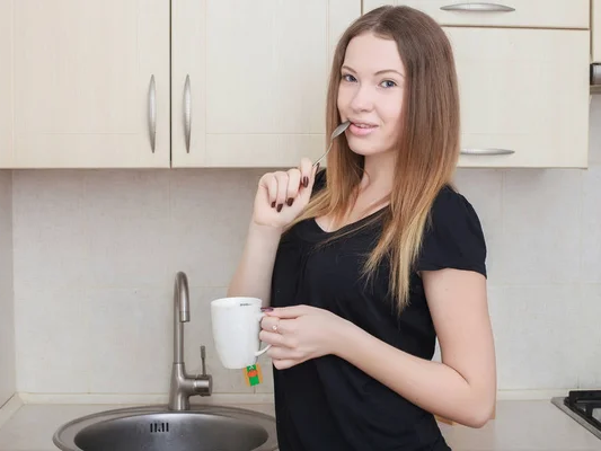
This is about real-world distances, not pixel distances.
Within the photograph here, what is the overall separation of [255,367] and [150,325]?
969 mm

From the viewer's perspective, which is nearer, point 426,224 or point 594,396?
point 426,224

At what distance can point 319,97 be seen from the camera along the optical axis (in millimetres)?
1863

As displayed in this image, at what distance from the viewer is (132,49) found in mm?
1847

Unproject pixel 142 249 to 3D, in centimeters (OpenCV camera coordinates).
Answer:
(-40, 6, 223)

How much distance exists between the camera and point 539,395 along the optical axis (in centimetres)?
230

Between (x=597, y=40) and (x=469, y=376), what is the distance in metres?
0.93

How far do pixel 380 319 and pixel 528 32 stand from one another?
32.7 inches

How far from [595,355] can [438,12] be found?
3.38ft

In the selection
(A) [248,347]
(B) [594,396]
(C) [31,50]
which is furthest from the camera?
(B) [594,396]

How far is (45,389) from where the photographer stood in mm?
2227

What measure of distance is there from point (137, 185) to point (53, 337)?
44cm

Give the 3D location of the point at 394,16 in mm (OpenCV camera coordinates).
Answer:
(158, -352, 1473)

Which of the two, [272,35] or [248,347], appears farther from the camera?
[272,35]

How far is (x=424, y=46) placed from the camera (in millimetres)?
1431

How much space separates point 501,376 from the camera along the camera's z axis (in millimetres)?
2298

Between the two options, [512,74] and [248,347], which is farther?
[512,74]

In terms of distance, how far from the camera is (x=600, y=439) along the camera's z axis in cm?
195

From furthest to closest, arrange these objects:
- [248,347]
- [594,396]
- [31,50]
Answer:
[594,396] → [31,50] → [248,347]

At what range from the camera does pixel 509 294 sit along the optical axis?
2.29 m

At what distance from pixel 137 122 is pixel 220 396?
0.78 meters

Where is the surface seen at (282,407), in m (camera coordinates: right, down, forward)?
(-0.03, 0.31, 1.51)

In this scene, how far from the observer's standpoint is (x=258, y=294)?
1.54m
